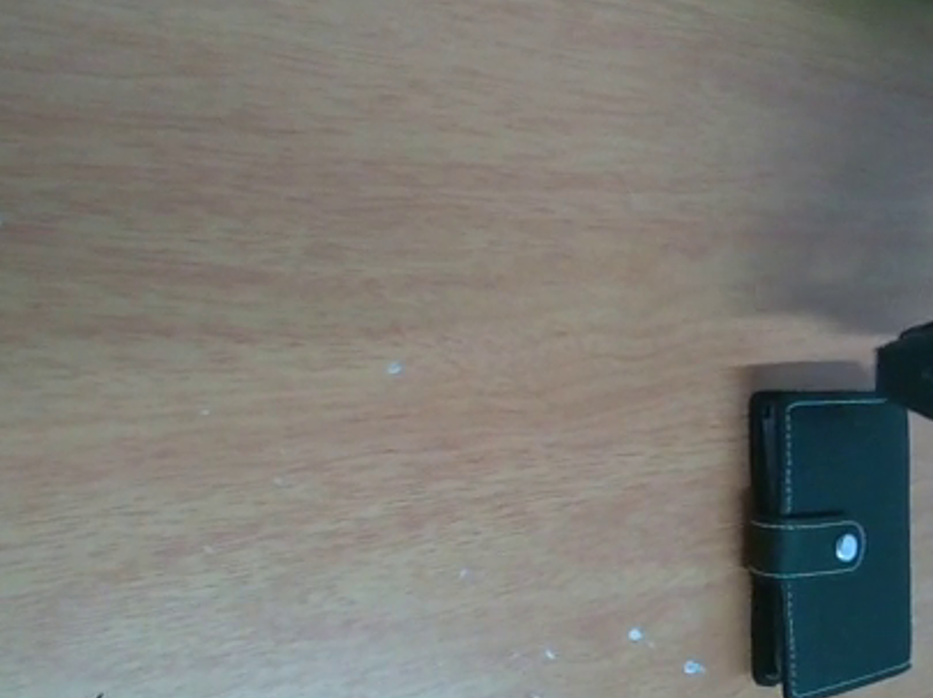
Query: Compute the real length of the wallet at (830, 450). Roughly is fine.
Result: 0.10 meters
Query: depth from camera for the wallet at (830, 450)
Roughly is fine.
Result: 0.31 meters
